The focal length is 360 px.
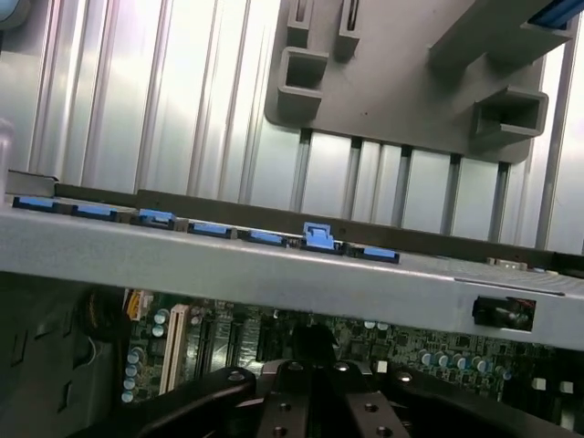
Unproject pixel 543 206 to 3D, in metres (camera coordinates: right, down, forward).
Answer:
(0.202, -0.013, 0.285)

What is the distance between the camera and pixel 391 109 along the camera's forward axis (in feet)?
0.89

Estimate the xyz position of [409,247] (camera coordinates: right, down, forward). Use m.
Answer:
(0.086, 0.018, 0.263)

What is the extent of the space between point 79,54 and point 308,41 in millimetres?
171

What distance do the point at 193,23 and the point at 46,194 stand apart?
16.5cm

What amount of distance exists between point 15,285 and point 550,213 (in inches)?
13.81

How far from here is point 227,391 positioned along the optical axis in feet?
0.30

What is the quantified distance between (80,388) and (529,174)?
1.151 feet

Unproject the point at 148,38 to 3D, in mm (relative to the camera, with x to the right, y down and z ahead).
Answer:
(-108, -139, 268)

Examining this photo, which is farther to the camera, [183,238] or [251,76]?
[251,76]

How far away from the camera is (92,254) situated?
103 mm

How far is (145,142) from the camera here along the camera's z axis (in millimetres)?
268

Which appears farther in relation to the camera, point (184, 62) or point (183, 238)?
point (184, 62)

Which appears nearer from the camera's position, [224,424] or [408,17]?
[224,424]

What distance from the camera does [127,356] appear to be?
24.8 centimetres

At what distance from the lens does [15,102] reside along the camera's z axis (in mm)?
263

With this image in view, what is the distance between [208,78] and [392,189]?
0.16 metres

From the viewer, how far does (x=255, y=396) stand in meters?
0.10

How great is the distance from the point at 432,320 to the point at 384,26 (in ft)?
0.80

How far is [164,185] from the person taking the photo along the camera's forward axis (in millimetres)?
269

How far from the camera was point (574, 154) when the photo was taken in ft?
0.94
